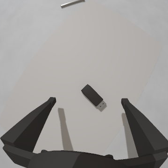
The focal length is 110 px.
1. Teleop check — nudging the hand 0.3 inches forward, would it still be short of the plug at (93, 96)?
Yes.
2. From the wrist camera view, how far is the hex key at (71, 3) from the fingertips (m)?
That's about 0.214 metres.
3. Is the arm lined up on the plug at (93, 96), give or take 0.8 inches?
Yes.
